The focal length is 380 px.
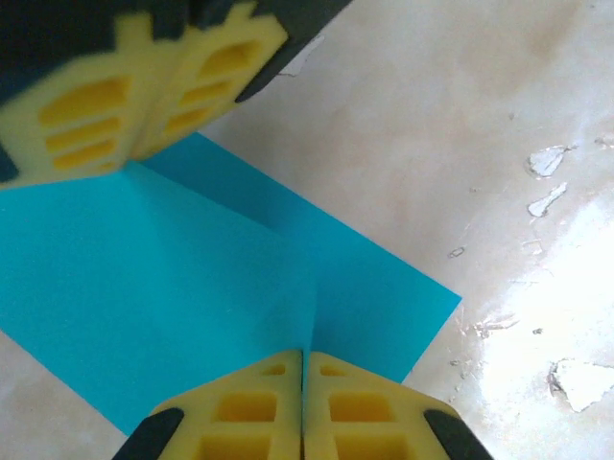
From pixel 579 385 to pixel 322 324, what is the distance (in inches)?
2.67

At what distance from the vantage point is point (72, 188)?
12.4 cm

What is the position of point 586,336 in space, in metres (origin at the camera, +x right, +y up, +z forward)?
(0.073, -0.026, 0.095)

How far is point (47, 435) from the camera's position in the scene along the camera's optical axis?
137 millimetres

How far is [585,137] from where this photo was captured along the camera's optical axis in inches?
3.64

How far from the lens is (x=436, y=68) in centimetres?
10.0

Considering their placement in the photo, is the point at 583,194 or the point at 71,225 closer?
the point at 583,194

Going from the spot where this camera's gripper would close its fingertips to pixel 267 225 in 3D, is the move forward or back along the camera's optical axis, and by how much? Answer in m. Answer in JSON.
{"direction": "forward", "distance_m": 0.019}

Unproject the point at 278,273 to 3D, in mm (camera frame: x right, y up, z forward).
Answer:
(-6, -12, 111)

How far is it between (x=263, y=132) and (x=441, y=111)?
50mm

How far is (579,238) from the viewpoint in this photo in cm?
9.4

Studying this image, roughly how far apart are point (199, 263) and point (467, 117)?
0.282 ft

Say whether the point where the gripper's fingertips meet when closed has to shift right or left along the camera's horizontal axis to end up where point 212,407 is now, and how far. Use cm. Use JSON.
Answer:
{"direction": "left", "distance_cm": 1.6}

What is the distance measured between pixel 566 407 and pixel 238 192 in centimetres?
10.6

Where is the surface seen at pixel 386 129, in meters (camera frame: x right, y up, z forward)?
(0.023, 0.028, 0.104)

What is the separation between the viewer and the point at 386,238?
10.5cm

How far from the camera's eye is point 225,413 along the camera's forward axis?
0.071 meters

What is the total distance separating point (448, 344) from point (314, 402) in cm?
5.2

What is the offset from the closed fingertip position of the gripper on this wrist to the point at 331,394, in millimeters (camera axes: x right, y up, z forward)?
(5, 4, -23)

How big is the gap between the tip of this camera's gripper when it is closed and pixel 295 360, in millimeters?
11

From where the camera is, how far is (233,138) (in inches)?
4.49

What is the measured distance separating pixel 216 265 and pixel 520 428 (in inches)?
3.74

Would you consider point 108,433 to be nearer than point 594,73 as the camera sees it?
No

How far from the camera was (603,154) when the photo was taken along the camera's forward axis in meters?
0.092
